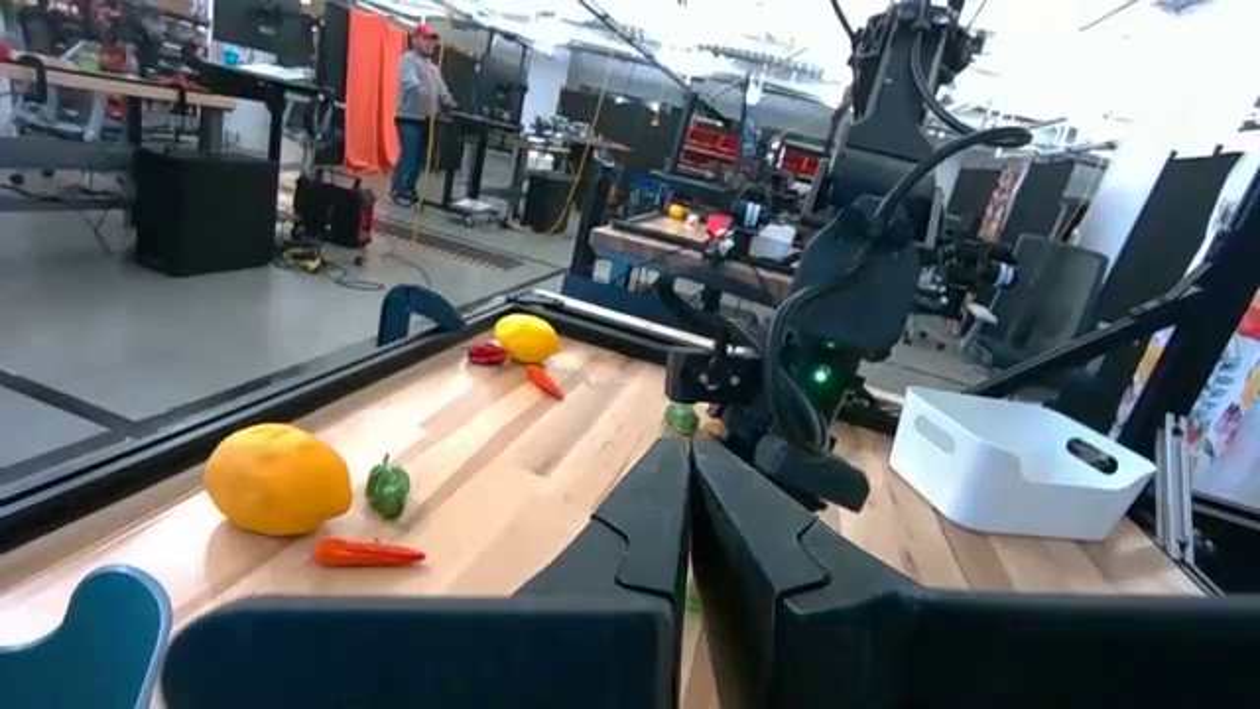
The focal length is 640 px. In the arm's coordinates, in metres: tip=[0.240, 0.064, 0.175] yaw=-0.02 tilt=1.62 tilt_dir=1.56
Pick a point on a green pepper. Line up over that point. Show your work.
Green pepper: pixel (386, 479)
Going straight down, the gripper lands: below the image
Offset right in the image ≈ -0.131 m
Offset up in the image ≈ 0.250 m
Image right, in the arm's axes = (cos(yaw), sin(yaw)) = (cos(-0.02), sin(-0.02)) = (1.000, -0.020)
Image up, in the arm's axes = (-sin(yaw), cos(yaw)) = (0.020, 1.000)
Move = offset right · image right + offset up · image up = -0.131 · (1.000, -0.020) + 0.250 · (0.020, 1.000) = (-0.126, 0.253) m
New position = tip + move = (0.240, 0.064) + (-0.126, 0.253) = (0.114, 0.317) m
Length of the move = √((-0.126)² + 0.253²) = 0.283 m
Lined up to begin with (within 0.02 m)? 0.283 ≥ 0.02, so no
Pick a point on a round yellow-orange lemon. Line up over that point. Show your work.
Round yellow-orange lemon: pixel (278, 473)
Going straight down, the gripper lands: below the image
Offset right in the image ≈ -0.171 m
Offset up in the image ≈ 0.199 m
Image right, in the arm's axes = (cos(yaw), sin(yaw)) = (cos(-0.02), sin(-0.02)) = (1.000, -0.020)
Image up, in the arm's axes = (-sin(yaw), cos(yaw)) = (0.020, 1.000)
Move = offset right · image right + offset up · image up = -0.171 · (1.000, -0.020) + 0.199 · (0.020, 1.000) = (-0.167, 0.202) m
New position = tip + move = (0.240, 0.064) + (-0.167, 0.202) = (0.073, 0.266) m
Length of the move = √((-0.167)² + 0.202²) = 0.262 m
Lined up to begin with (within 0.02 m)? 0.262 ≥ 0.02, so no
